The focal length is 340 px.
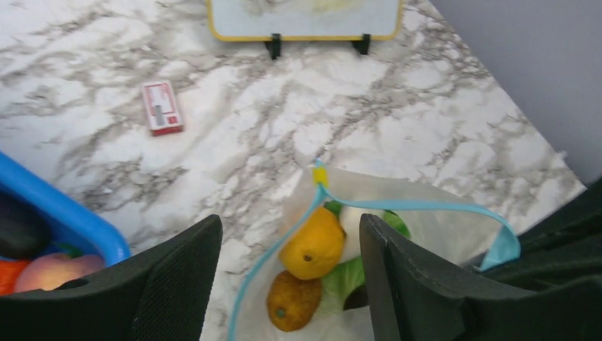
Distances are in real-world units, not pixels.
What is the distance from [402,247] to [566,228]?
0.107 meters

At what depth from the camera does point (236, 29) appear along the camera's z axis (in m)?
0.469

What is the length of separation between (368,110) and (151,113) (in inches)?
12.04

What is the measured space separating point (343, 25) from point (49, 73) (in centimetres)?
40.1

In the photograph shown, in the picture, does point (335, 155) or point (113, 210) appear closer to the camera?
point (113, 210)

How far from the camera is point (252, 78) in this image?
486 millimetres

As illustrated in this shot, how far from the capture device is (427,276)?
7.7 centimetres

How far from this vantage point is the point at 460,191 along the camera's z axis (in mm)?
507

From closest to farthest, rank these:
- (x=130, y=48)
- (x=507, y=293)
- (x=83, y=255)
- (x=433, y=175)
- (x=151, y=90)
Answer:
(x=507, y=293) → (x=83, y=255) → (x=151, y=90) → (x=130, y=48) → (x=433, y=175)

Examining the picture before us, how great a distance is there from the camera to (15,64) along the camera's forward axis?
41.2 centimetres

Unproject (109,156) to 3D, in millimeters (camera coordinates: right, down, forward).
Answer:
(-227, -16, 399)

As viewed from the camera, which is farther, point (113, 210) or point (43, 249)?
point (113, 210)

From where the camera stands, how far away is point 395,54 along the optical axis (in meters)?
0.574

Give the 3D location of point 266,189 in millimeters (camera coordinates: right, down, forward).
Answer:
(-43, 25, 432)

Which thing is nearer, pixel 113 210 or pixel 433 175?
pixel 113 210

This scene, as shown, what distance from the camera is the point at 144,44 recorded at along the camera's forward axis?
0.464 metres

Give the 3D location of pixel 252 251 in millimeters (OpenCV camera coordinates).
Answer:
(-58, 97, 400)

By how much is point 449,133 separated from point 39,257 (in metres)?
0.552

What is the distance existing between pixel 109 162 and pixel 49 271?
14.9 cm

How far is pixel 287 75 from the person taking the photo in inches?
19.83

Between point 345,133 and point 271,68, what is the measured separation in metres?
0.146

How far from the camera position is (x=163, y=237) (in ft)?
1.253

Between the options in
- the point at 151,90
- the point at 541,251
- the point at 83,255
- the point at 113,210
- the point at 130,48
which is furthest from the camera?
the point at 130,48
